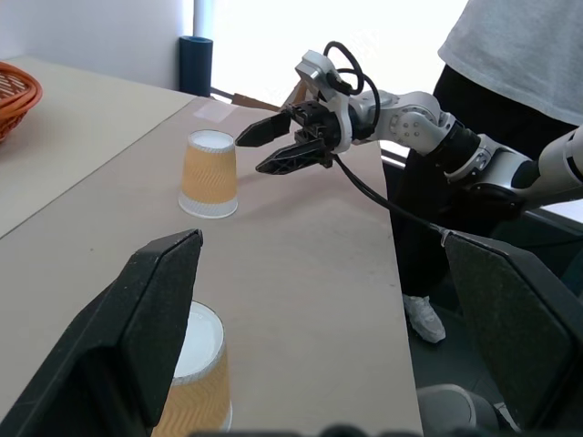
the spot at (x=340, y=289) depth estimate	35.1 centimeters
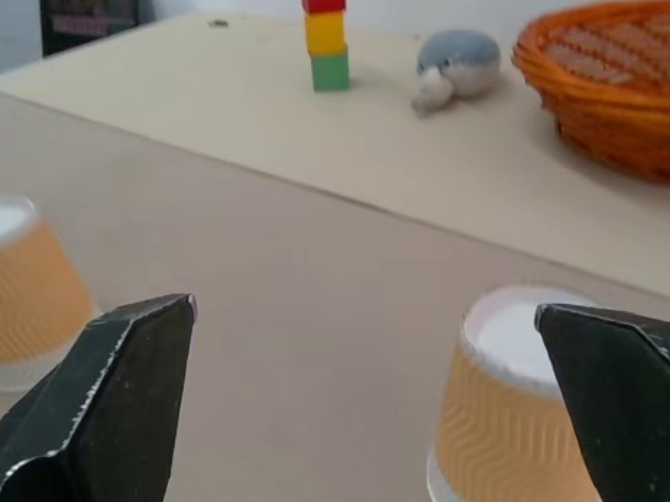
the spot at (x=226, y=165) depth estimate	49.4 centimeters
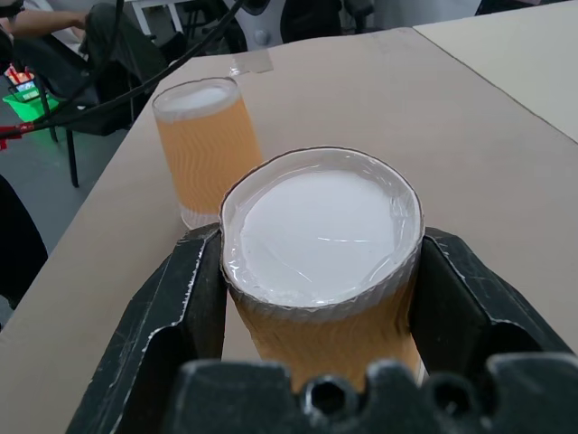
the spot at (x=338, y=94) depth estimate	40.4 centimeters
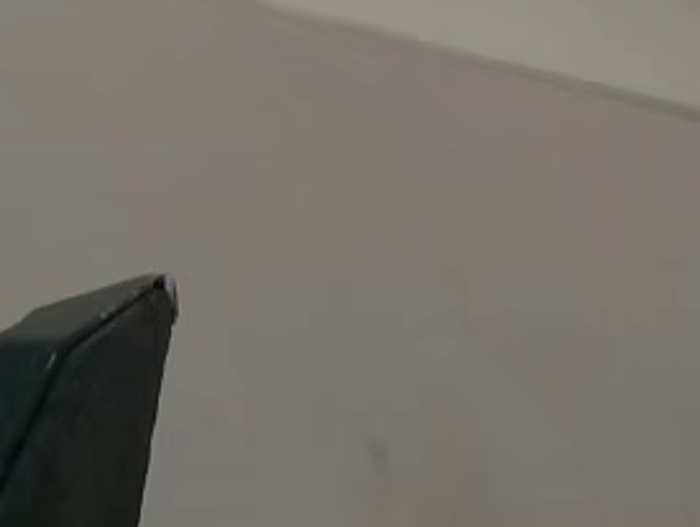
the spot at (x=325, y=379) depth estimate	16.3 centimeters
